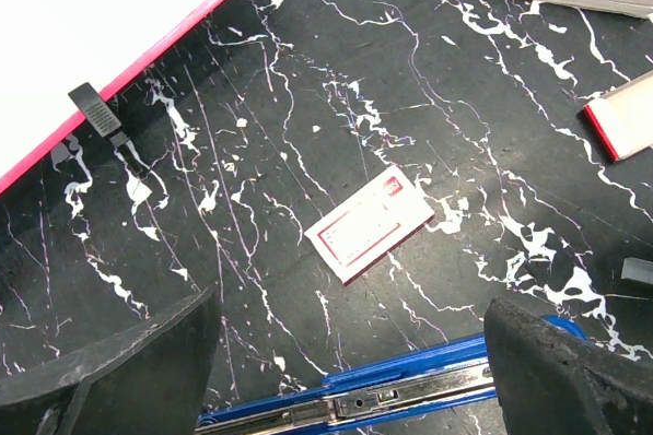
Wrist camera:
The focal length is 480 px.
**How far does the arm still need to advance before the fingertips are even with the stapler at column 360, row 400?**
0.015 m

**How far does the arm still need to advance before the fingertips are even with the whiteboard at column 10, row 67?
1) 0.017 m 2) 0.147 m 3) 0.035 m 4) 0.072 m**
2) 0.147 m

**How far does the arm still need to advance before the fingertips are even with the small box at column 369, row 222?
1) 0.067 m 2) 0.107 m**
2) 0.107 m

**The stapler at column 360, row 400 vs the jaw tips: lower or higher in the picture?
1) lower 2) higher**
1) lower

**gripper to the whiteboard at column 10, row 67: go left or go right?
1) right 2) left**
2) left

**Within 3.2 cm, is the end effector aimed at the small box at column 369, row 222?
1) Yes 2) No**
2) No

